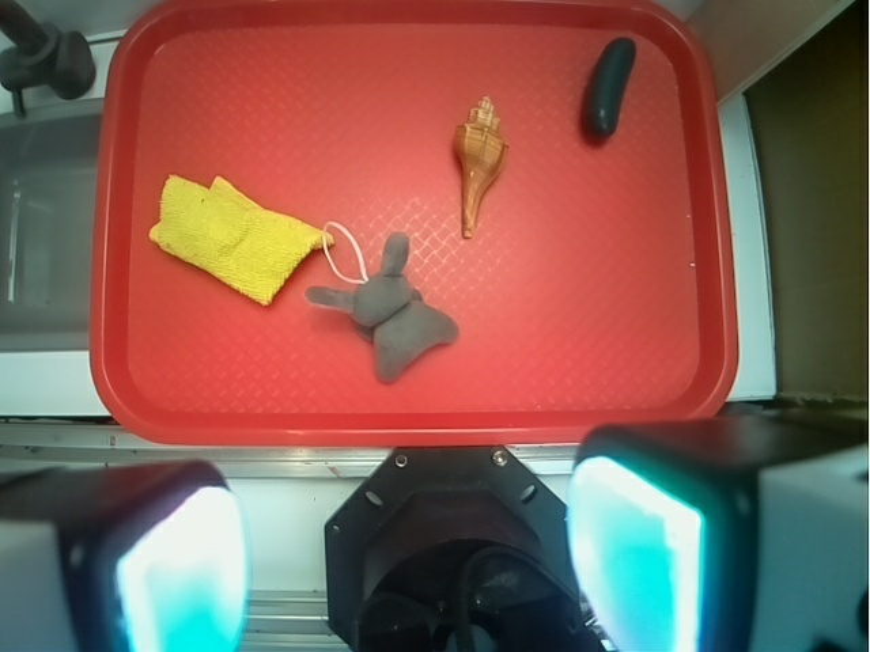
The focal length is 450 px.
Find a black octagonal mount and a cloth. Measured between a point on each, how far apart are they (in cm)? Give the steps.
Black octagonal mount: pixel (449, 523), depth ≈ 22.3 cm
Cloth: pixel (235, 238), depth ≈ 26.3 cm
Offset in the image plane ≈ 19.5 cm
Depth offset = 26.3 − 22.3 = 4.0 cm
Total distance = √(offset in the image plane² + depth offset²) = √(19.5² + 4.0²) = 19.9 cm
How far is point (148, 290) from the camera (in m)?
0.283
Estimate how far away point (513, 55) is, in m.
0.298
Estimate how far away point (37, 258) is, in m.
0.291
